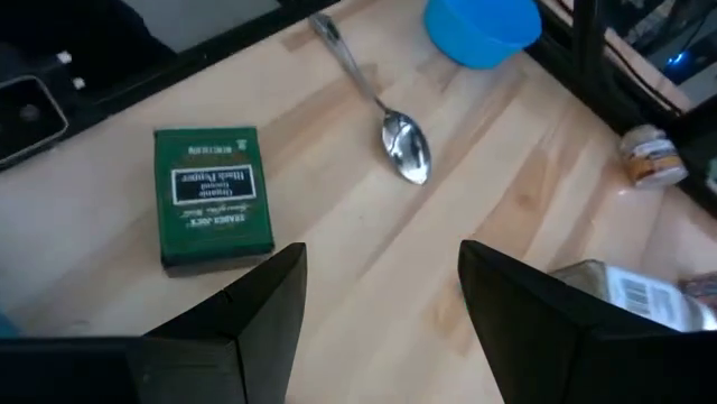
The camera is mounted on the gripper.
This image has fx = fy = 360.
Judge whether the point at <19, 174> lies more than 30 cm away from the camera. Format: JSON
Answer: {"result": false}
What's the depth to the point at <171, 315>? Report lengths in cm. Format: JSON
Answer: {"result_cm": 19.8}
how much further is the point at <531, 27> than the point at <272, 99> from the cam
Report lengths in cm. Format: JSON
Answer: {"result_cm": 8.2}
